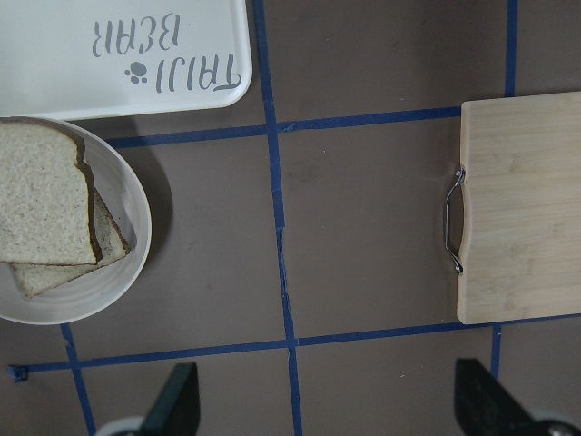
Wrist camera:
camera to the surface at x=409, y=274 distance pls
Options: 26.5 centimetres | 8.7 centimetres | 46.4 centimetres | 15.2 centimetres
46.4 centimetres
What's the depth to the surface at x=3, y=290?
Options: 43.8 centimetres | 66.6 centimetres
43.8 centimetres
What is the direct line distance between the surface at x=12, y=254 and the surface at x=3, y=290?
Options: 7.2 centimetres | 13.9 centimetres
7.2 centimetres
